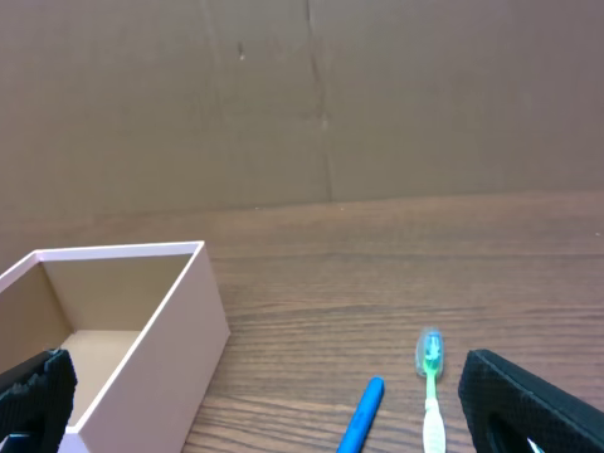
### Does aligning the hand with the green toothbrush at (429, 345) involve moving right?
yep

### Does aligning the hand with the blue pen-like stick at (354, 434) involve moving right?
yep

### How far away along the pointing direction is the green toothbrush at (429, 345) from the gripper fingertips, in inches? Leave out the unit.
7

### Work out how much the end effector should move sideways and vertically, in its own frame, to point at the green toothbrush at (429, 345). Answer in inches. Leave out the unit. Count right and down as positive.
[5, 6]

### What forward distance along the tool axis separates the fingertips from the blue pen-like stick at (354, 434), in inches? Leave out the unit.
4

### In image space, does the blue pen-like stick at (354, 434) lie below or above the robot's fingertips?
below

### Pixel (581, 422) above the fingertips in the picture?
nope

